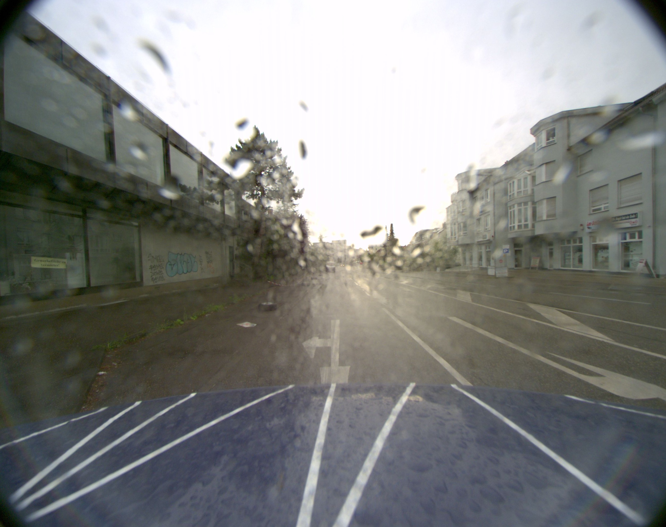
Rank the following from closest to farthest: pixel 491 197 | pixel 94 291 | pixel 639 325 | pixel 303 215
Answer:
pixel 639 325
pixel 94 291
pixel 491 197
pixel 303 215

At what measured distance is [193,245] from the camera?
13733 mm

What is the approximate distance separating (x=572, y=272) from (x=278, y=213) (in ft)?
103

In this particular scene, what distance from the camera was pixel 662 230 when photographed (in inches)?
489

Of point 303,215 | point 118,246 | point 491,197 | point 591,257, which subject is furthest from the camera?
point 303,215

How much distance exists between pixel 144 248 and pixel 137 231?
2.43 feet

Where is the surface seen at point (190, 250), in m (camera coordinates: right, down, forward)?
(-8.26, -0.88, 13.45)

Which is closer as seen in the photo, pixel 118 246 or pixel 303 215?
pixel 118 246

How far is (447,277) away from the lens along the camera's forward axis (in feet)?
74.1

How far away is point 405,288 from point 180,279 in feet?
42.0

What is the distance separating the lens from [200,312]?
7808 mm

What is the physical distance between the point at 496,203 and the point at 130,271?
96.7 ft

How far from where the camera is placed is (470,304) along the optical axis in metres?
8.55

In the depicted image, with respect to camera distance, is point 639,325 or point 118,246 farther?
point 118,246

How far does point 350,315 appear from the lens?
7.56m

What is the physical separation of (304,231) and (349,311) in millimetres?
23197

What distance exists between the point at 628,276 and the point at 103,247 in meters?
28.1

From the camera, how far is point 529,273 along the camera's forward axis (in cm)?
1936

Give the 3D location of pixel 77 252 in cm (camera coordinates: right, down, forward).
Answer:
(-846, -45, 770)

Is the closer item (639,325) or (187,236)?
(639,325)

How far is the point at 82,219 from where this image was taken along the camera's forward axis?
25.1ft

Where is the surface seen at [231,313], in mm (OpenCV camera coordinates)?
(-3602, 1651, 8196)

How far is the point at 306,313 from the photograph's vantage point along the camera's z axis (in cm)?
806
